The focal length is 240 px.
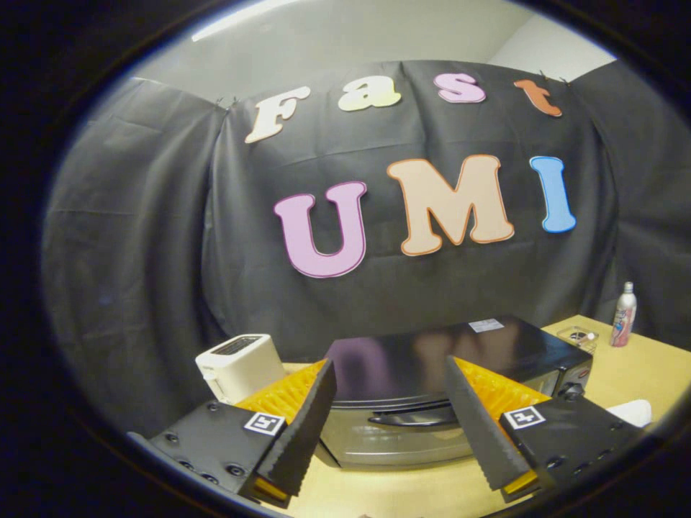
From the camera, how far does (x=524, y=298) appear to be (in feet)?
1.84

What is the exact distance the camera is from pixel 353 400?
0.20 meters

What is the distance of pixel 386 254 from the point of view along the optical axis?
65.3cm

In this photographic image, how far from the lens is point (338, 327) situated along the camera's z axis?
695 millimetres

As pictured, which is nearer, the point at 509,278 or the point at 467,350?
the point at 467,350

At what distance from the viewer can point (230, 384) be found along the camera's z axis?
389 millimetres

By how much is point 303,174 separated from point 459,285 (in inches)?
24.59

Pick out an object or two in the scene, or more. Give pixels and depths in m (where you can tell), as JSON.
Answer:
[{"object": "wooden table", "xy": [646, 373]}, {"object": "white pop-up toaster", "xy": [238, 365], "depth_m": 0.410}, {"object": "spray bottle", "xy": [622, 316]}, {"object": "dark handle", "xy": [416, 418], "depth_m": 0.152}, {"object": "small clear dish", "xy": [578, 336]}, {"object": "black toaster oven", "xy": [443, 353]}]

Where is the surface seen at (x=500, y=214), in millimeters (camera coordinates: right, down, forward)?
(444, -157, 569)

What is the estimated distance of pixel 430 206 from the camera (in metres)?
0.62

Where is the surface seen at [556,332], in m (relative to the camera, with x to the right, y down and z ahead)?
(0.648, 0.265, 0.483)

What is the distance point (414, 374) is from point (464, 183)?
0.61 metres

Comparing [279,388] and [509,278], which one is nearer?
[279,388]

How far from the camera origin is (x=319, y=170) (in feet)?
2.31

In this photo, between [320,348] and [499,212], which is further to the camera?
[320,348]

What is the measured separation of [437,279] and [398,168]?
39.0 cm

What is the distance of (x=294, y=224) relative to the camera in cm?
72.3

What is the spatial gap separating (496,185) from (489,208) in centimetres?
9.5
